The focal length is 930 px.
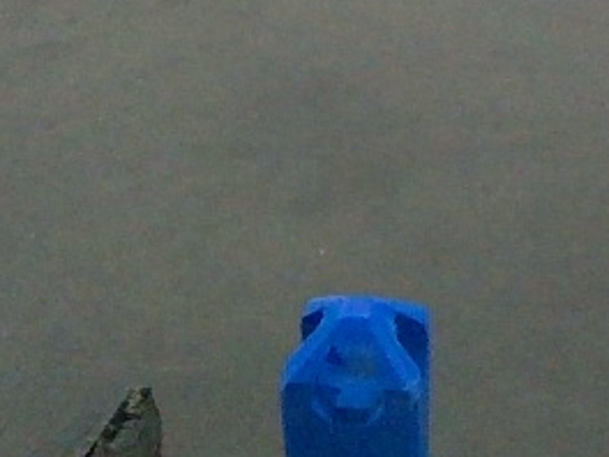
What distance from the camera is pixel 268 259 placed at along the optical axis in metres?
0.513

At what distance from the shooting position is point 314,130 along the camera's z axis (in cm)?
65.6

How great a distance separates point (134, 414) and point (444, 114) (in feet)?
1.933

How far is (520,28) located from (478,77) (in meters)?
0.125

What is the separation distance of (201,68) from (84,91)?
94 millimetres

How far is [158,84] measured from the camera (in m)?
0.736

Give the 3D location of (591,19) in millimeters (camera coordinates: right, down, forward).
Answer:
(270, -198, 834)

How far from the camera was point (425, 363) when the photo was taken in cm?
32.1

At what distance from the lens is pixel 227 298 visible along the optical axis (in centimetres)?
48.3

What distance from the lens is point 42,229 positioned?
1.818ft

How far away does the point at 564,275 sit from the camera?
1.583ft

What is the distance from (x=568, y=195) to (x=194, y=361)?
255 millimetres

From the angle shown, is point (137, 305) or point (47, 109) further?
point (47, 109)

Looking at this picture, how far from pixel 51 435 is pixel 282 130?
30.6 centimetres

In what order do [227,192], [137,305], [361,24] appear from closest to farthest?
[137,305], [227,192], [361,24]

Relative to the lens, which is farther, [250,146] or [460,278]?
[250,146]

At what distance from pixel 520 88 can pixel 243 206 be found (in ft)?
0.877

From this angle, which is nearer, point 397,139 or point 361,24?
point 397,139

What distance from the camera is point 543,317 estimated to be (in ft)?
1.479

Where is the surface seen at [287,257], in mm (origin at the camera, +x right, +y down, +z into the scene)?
(-8, 15, 514)

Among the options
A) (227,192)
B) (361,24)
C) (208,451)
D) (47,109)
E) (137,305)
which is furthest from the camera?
(361,24)

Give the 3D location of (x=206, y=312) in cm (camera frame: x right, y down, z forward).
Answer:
(-4.6, 4.1, 47.5)

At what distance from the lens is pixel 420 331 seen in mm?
320
